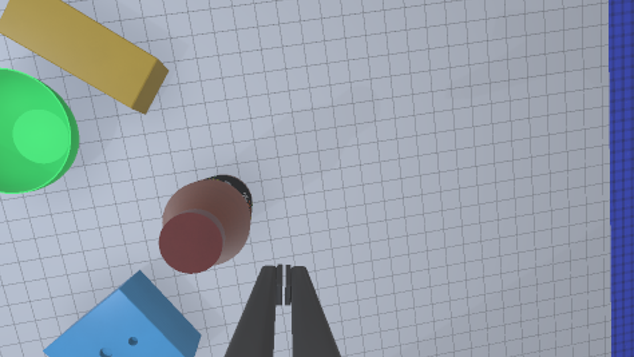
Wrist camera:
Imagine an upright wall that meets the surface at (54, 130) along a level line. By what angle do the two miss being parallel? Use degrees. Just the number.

90

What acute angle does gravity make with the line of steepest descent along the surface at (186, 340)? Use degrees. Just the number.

0

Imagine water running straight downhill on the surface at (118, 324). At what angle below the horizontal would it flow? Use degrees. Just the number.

0

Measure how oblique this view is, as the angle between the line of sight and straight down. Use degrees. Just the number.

11

